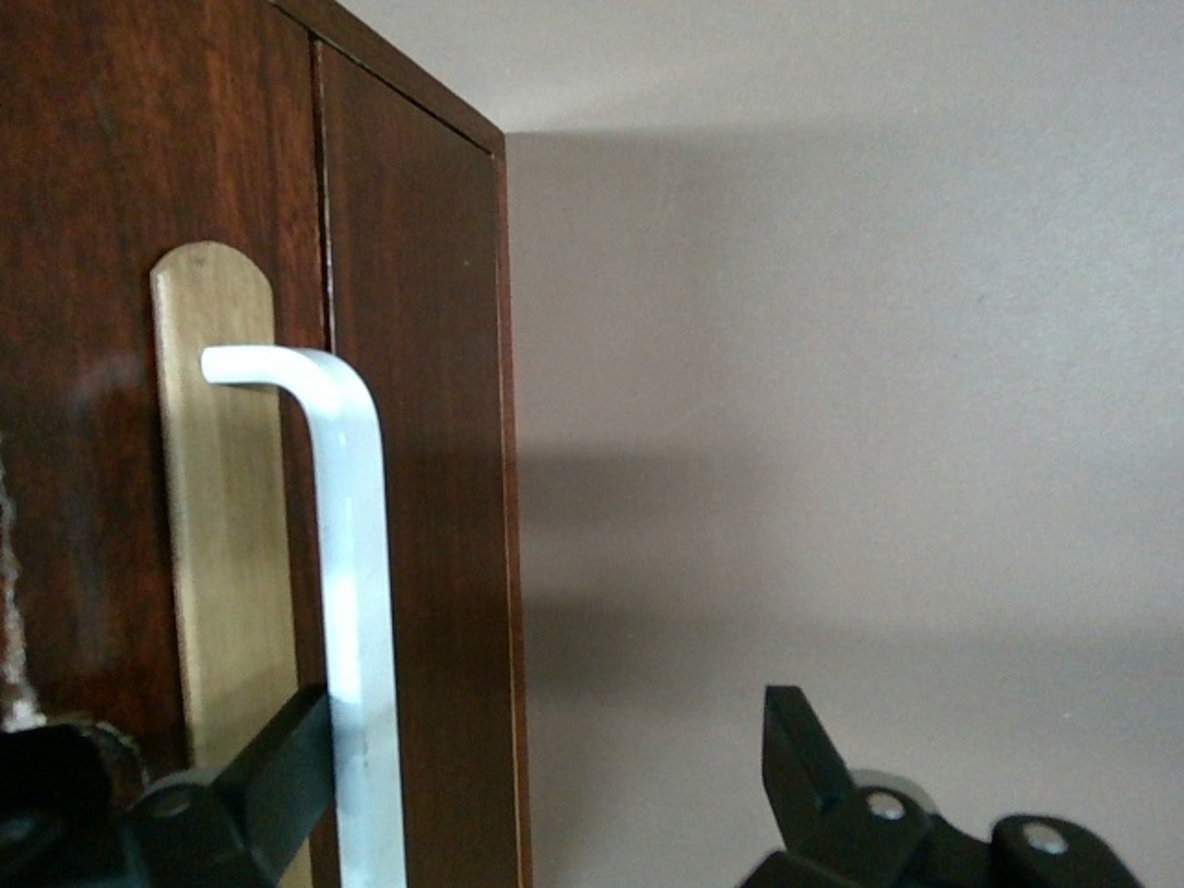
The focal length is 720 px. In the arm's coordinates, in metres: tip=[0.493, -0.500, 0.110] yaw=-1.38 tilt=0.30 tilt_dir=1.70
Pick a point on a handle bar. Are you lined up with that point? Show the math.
Handle bar: at (354, 613)
Spot straight below the gripper: (664, 590)
Gap right in the image ≈ -0.026 m
Gap up in the image ≈ 0.035 m (measured parallel to the ground, though from here the point appears below the landing spot)
Image right, in the arm's axes = (cos(yaw), sin(yaw)) = (cos(-1.38), sin(-1.38)) = (0.190, -0.982)
Image up, in the arm's axes = (-sin(yaw), cos(yaw)) = (0.982, 0.190)
Move = gap right × image right + gap up × image up = -0.026 × (0.190, -0.982) + 0.035 × (0.982, 0.190) = (0.029, 0.032) m
Target = tip + move = (0.493, -0.500) + (0.029, 0.032) = (0.522, -0.468) m
Length of the move = √(0.029² + 0.032²) = 0.043 m
Lined up (within 0.02 m)? 0.043 ≥ 0.02, so no
